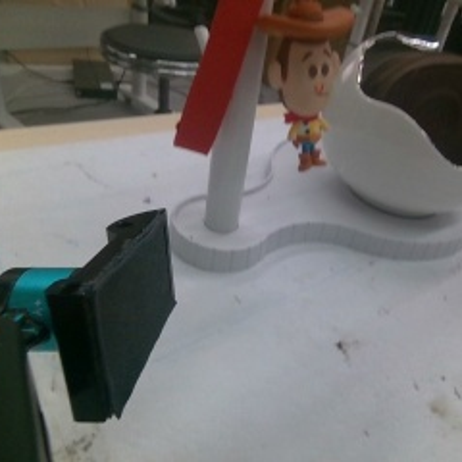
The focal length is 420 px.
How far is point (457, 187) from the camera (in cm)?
25.6
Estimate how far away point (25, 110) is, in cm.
165.2
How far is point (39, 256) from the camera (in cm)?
21.5
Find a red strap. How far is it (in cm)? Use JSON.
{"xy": [239, 24], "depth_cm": 16.1}
